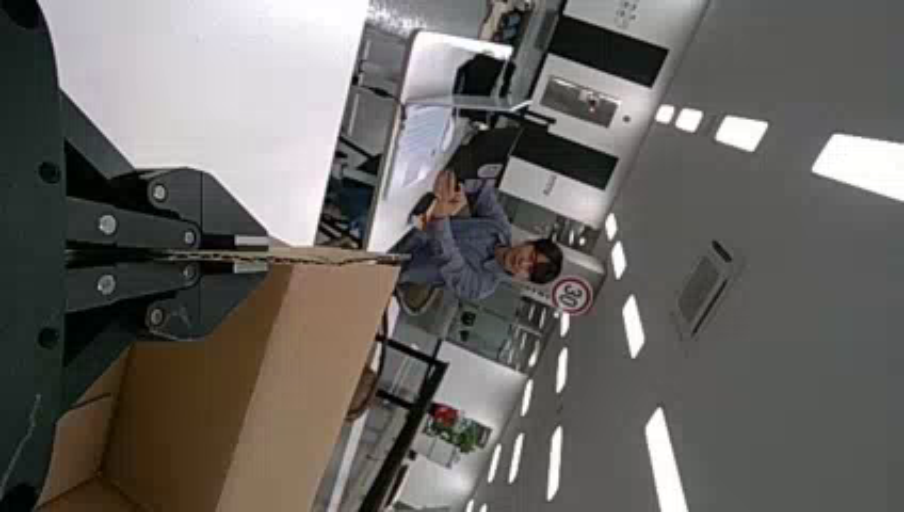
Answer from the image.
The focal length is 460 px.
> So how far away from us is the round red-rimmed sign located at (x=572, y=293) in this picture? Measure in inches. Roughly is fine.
I'd say 196in.
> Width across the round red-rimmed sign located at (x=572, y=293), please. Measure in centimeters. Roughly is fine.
Looks like 40cm.
